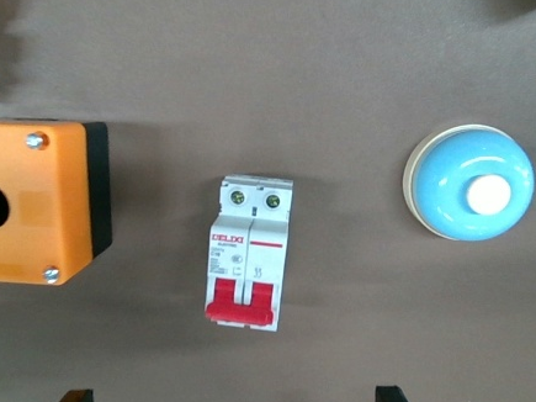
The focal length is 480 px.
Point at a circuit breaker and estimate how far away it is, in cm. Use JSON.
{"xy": [248, 238], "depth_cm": 21.9}
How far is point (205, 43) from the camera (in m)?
0.260
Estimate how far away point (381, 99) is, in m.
0.260
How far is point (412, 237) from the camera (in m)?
0.278
